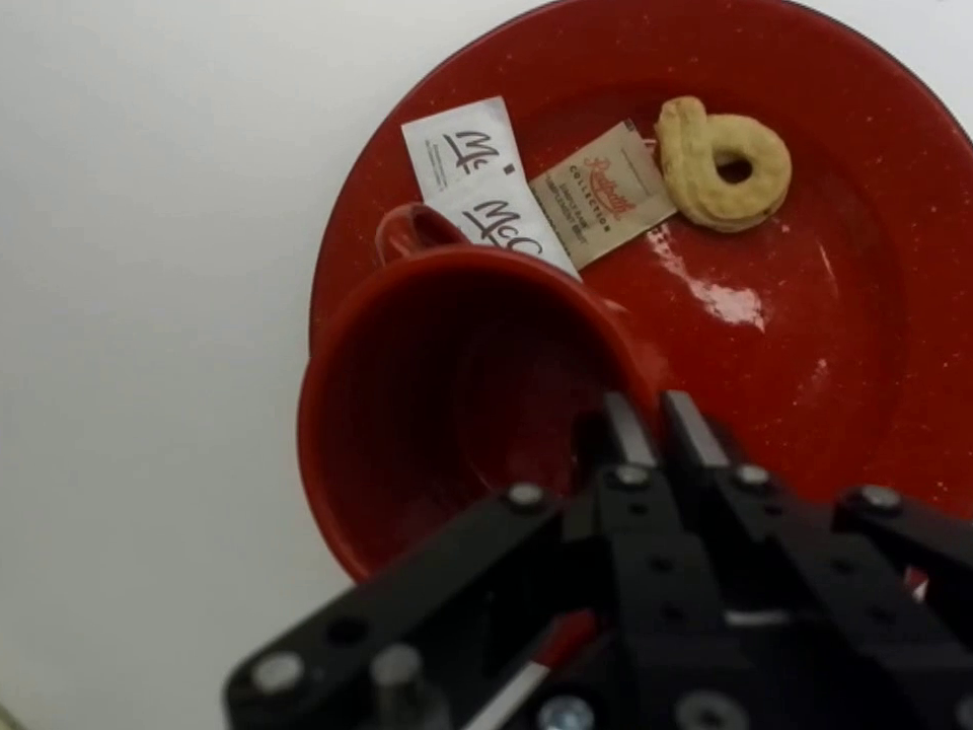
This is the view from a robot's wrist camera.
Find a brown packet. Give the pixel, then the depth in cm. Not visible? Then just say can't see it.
(604, 192), 29.4 centimeters

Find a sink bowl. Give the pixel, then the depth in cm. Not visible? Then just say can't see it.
can't see it

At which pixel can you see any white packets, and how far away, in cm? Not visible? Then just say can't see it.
(501, 208), 29.3 centimeters

